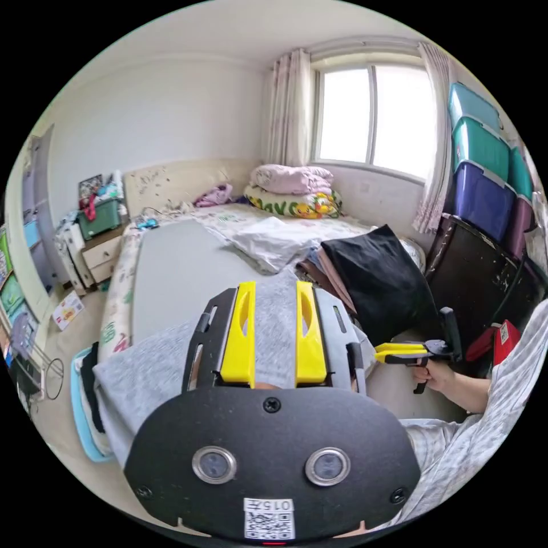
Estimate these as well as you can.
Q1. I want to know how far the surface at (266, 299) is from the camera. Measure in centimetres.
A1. ~48.4 cm

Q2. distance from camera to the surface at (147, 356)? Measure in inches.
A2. ~11.4 in

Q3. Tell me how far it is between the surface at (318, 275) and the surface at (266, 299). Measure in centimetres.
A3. ~24.7 cm

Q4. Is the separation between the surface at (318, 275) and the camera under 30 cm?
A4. No

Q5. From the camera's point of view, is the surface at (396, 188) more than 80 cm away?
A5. Yes

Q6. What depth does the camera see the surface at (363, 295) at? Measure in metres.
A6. ~0.462 m

